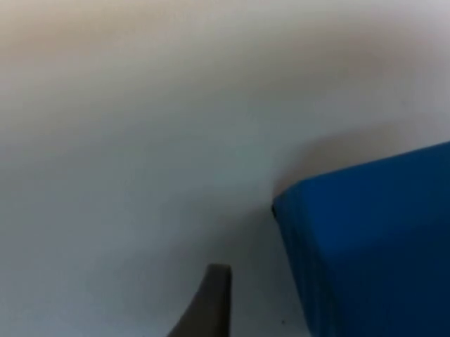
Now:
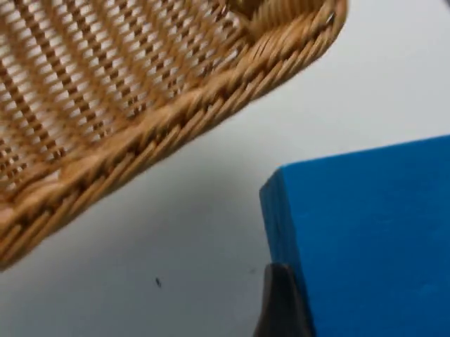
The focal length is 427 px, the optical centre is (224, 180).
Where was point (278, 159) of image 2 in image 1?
out of view
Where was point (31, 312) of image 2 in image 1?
[24, 207]
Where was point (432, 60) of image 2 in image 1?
out of view
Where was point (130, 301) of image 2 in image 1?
[206, 235]
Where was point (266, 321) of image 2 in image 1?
on the gripper
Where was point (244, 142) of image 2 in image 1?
out of view
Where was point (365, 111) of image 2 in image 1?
out of view
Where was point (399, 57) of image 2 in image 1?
out of view
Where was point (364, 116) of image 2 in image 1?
out of view
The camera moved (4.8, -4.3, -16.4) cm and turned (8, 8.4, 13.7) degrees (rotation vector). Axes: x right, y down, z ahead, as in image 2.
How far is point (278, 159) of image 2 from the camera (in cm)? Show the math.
In image 1: out of view, so can't triangulate
Depth by eye ≈ 36.9 cm
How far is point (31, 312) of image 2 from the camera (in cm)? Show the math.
In image 1: (24, 207)
Lens distortion: small
Corrected for the turn = (24, 207) rotated by (-8, -8.4, -13.7) degrees = (-44, 333)
Parallax in x = -44 - 31 = -75 px
Pixels from centre = -44 - 224 = -268 px
Depth = (focal length · move right - pixels from centre · move ahead) / parallax = (427 · 4.8 - (-268) · (-16.4)) / (-75) = (2049.6 - 4395.2) / (-75) = -2345.6 / (-75) = 31.3 cm
